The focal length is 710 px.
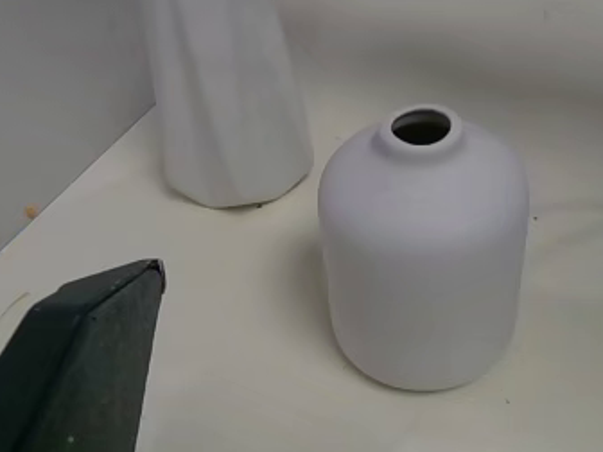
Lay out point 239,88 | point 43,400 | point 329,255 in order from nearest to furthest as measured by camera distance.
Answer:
point 43,400
point 329,255
point 239,88

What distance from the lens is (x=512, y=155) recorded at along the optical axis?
0.733 ft

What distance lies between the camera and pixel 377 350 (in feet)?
0.791

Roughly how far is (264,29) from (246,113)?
37 millimetres

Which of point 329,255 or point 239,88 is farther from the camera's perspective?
point 239,88

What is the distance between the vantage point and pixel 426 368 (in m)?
0.239

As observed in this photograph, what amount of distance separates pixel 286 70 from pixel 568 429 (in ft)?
0.628

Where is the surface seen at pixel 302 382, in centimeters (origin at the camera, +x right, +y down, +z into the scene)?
(0.1, 6.0, 26.7)

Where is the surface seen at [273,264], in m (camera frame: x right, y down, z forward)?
(-0.012, 0.018, 0.315)

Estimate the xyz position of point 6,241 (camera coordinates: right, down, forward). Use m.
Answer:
(-0.145, 0.008, 0.351)

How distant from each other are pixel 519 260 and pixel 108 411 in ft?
0.591

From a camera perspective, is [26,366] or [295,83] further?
[295,83]

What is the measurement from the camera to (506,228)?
8.39 inches

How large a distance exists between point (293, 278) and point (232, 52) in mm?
99

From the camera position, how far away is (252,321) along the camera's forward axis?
0.956ft

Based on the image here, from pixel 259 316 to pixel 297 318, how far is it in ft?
0.053

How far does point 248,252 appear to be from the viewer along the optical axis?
32.3 cm

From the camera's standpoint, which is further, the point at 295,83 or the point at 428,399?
the point at 295,83

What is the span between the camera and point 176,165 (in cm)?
33.3

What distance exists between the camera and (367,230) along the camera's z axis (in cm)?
21.1

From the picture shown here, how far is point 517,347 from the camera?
0.265 metres

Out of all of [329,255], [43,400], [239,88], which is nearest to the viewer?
[43,400]

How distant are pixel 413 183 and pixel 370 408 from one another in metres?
0.093
